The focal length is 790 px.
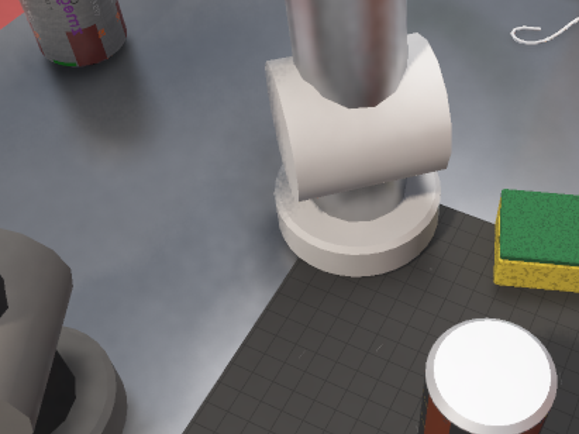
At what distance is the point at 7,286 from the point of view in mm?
418

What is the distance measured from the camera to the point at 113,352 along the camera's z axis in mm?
550

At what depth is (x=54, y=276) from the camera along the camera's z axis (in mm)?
445

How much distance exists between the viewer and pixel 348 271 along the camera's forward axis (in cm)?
56.1

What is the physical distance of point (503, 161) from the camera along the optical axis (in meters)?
0.628

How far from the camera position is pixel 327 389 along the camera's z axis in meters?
0.517

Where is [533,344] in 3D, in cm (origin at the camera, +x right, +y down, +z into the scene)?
(12.4, 6.5, 38.8)

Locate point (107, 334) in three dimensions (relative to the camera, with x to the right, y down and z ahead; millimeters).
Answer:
(-123, 81, 560)

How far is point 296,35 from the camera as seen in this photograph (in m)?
0.469

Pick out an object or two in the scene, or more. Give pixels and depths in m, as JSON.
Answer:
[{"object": "sponge", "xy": [564, 243], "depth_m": 0.526}]

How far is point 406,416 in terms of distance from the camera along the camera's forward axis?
50.0cm
